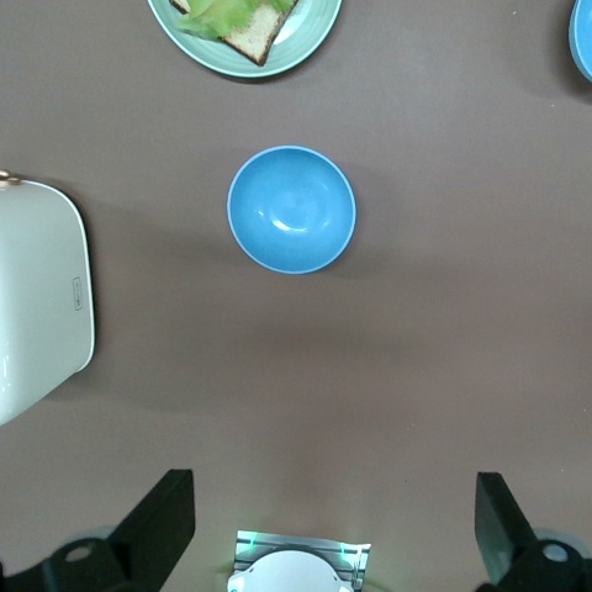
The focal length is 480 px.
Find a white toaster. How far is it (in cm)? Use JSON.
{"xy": [31, 290], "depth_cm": 45.7}
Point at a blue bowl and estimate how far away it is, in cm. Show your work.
Pixel: (291, 204)
Edge pixels: (228, 209), (355, 209)
Apparent span = 355 - 228 = 127 px
Actual span ≈ 13.5 cm
Depth = focal length × actual span / apparent span = 480 × 13.5 / 127 = 51.0 cm
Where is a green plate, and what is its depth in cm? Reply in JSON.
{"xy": [296, 40], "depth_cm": 49.5}
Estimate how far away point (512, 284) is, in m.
0.593
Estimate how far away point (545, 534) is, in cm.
71.5
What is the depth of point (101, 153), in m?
0.529
